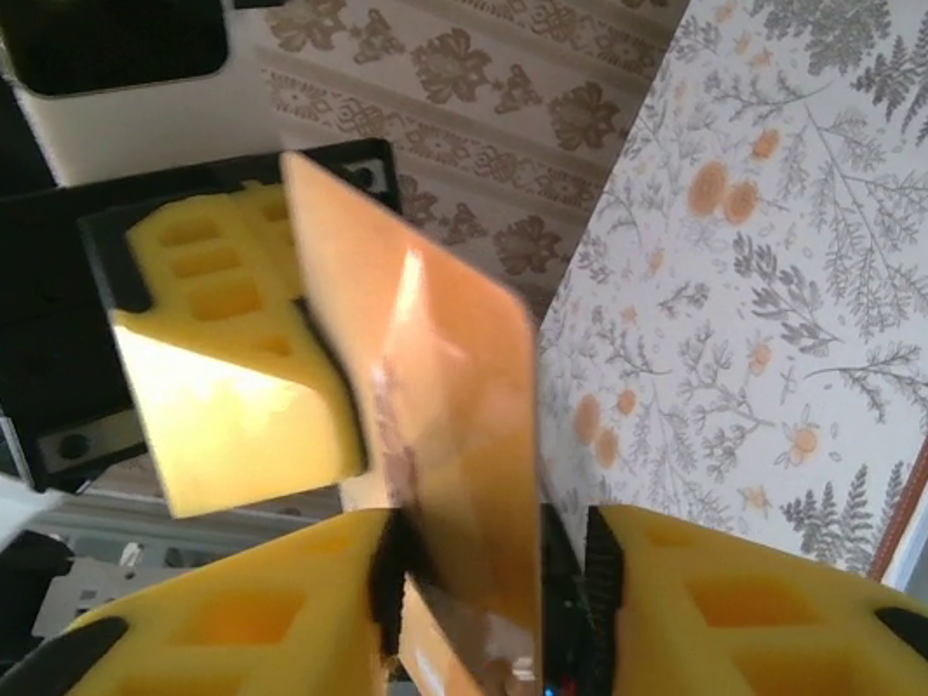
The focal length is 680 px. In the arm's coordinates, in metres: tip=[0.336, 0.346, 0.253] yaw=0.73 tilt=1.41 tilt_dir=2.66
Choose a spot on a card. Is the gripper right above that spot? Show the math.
Card: at (432, 418)
Going straight down, the gripper lands at: (497, 536)
Offset right in the picture ≈ 0.026 m (as if seen from straight overhead; perspective puts the point's pixel left of the landing spot)
Offset up in the picture ≈ -0.001 m
Picture right, in the arm's axes = (cos(yaw), sin(yaw)) = (cos(0.73), sin(0.73)) = (0.745, 0.667)
Picture up, in the arm's axes = (-sin(yaw), cos(yaw)) = (-0.667, 0.745)
Move = offset right × picture right + offset up × picture up = 0.026 × (0.745, 0.667) + (-0.001) × (-0.667, 0.745) = (0.020, 0.017) m
Goal = tip + move = (0.336, 0.346) + (0.020, 0.017) = (0.356, 0.363) m
Length of the move = √(0.020² + 0.017²) = 0.026 m
Lined up (within 0.02 m)? 0.026 ≥ 0.02, so no
